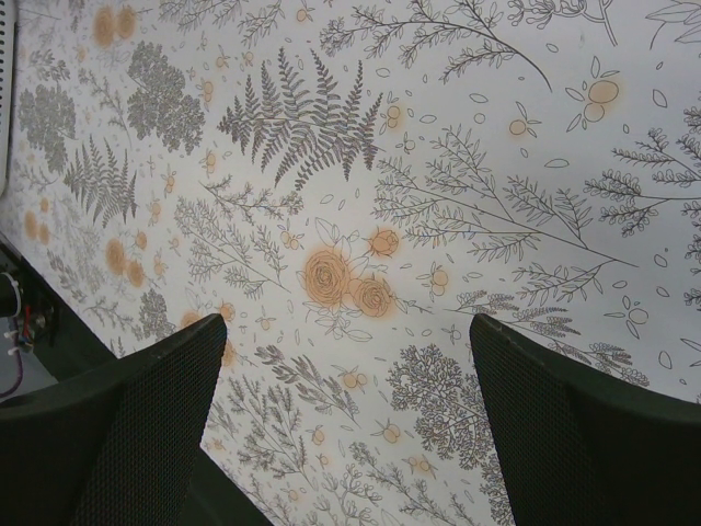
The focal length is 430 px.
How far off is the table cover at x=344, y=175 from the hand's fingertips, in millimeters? 172 mm
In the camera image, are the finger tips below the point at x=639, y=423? no
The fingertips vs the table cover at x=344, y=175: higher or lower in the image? lower
